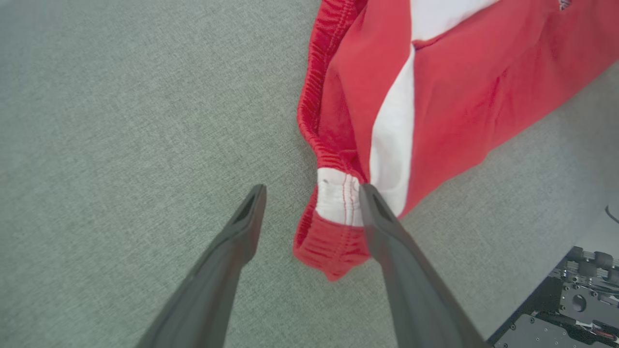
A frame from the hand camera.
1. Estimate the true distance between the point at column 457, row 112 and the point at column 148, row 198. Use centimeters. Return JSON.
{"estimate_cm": 20.0}
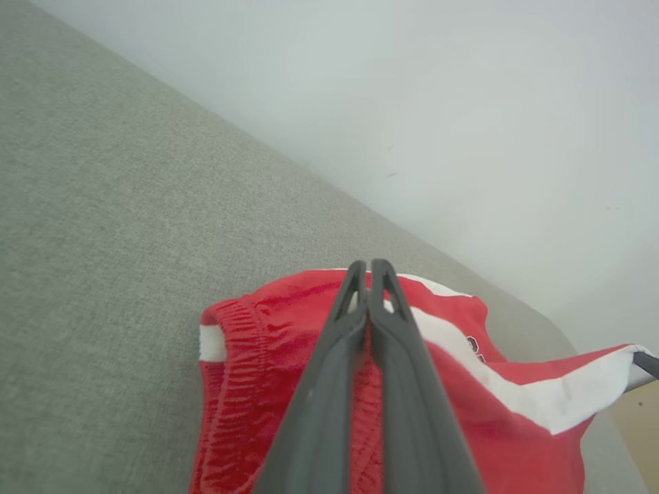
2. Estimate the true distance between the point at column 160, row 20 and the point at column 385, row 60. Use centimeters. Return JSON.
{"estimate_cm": 28.9}
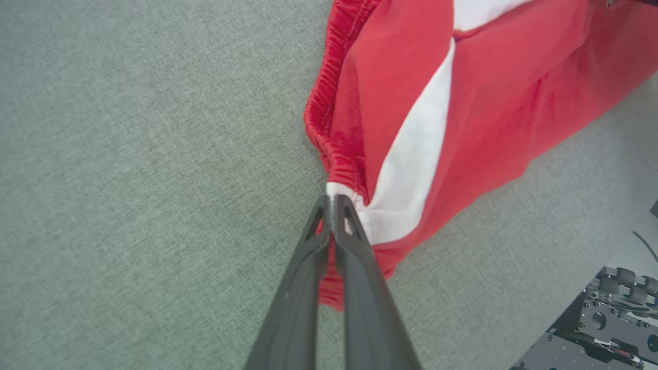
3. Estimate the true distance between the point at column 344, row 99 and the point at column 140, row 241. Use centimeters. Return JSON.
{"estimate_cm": 12.3}
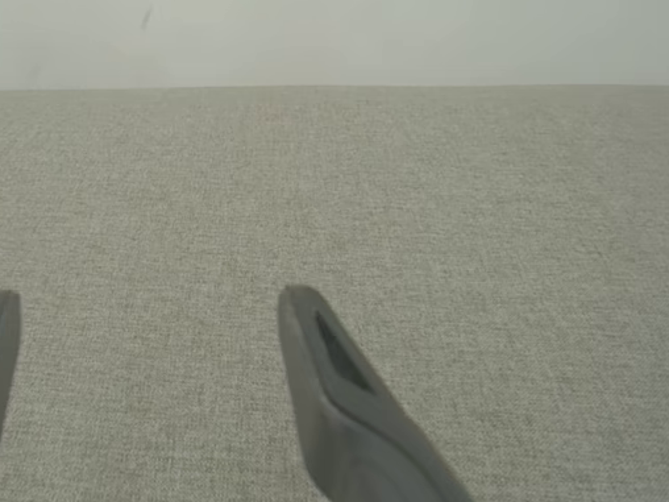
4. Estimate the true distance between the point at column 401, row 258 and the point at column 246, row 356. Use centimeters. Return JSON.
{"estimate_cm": 8.2}
